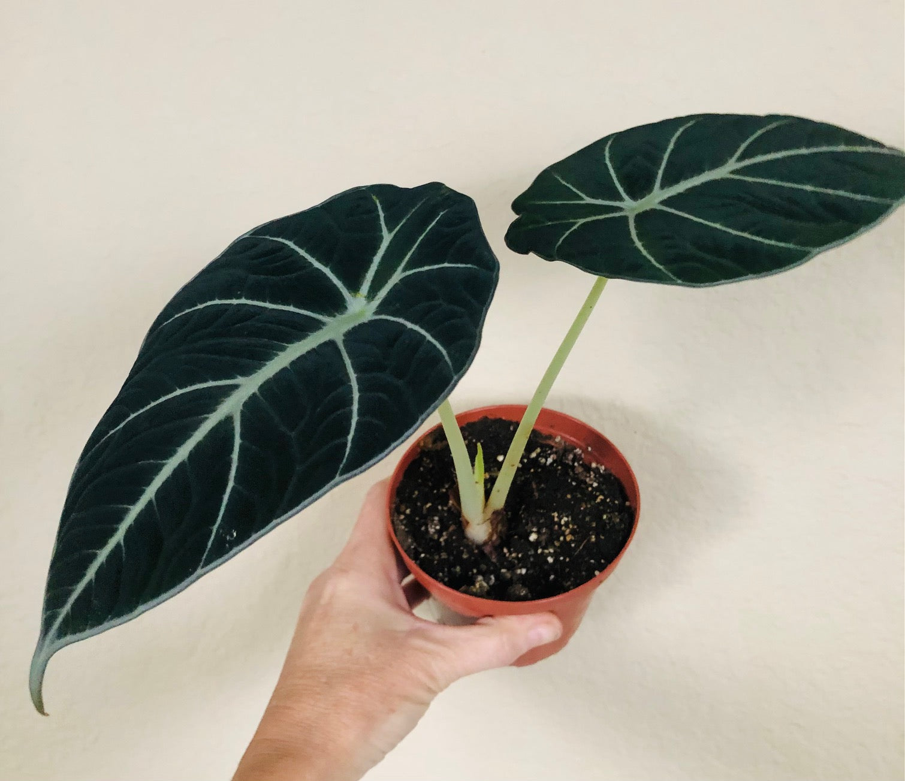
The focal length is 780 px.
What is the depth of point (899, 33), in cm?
32.7
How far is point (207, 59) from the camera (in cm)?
37.5
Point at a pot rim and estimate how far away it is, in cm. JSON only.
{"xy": [498, 603], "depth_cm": 33.7}
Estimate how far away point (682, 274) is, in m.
0.24
